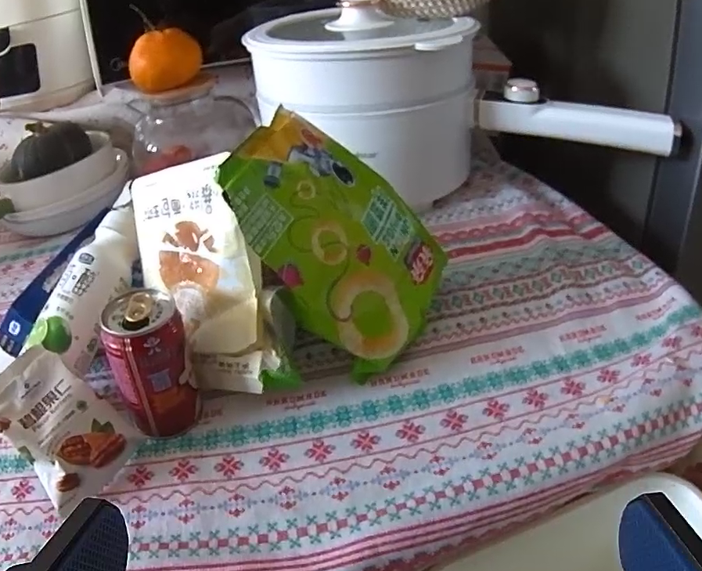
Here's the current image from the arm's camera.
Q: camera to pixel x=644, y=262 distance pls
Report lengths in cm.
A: Roughly 48 centimeters from the viewpoint.
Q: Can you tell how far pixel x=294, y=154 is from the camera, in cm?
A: 37 centimeters, roughly.
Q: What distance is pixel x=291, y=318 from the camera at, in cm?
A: Roughly 38 centimeters.
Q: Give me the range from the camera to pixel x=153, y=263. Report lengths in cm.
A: That's 39 centimeters.
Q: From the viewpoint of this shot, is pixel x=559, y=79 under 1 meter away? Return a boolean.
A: True
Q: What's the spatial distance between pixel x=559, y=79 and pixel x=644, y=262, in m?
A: Estimated: 0.39 meters.
